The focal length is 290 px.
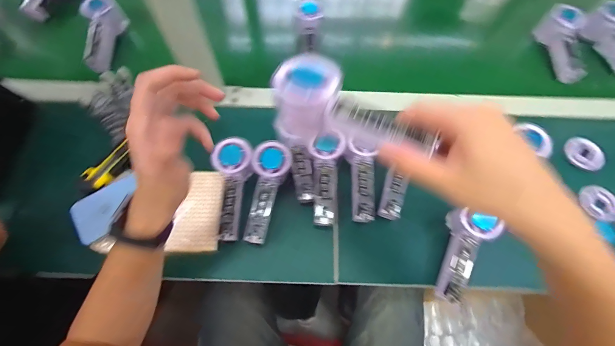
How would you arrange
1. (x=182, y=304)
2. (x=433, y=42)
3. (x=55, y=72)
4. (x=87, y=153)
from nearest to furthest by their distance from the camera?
1. (x=87, y=153)
2. (x=55, y=72)
3. (x=182, y=304)
4. (x=433, y=42)

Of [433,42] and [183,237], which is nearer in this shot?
[183,237]

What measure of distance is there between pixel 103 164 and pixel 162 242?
228 millimetres

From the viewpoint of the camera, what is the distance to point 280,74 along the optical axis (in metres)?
0.253

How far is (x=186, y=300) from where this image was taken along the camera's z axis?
1039 mm

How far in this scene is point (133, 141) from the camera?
243mm

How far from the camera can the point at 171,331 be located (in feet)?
3.284

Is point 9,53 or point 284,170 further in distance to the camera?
point 9,53

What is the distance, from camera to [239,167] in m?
0.420

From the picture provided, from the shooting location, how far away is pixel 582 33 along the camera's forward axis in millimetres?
600

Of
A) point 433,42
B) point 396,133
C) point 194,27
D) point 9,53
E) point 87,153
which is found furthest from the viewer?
point 433,42

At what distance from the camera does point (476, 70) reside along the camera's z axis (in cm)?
208.8

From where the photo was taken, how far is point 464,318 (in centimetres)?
95.2

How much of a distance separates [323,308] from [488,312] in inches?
21.39

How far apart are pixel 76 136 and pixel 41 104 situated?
0.229 ft

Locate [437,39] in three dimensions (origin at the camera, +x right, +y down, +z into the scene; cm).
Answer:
(97.3, -99.8, 214.5)

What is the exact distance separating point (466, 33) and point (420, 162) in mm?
2229

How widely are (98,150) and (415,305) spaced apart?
0.677 m

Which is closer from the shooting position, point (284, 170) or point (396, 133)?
point (396, 133)

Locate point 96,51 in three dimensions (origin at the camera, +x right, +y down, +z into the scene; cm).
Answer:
(-40.3, -23.2, 54.6)

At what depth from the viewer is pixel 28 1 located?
591 millimetres

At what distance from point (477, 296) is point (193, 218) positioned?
933 millimetres

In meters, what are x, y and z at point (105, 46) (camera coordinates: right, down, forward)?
(-0.392, -0.246, 0.555)
